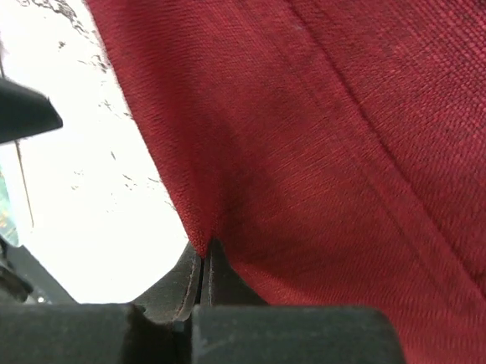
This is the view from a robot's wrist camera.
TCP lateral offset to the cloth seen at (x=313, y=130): right by 4 cm
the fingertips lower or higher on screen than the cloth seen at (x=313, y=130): lower
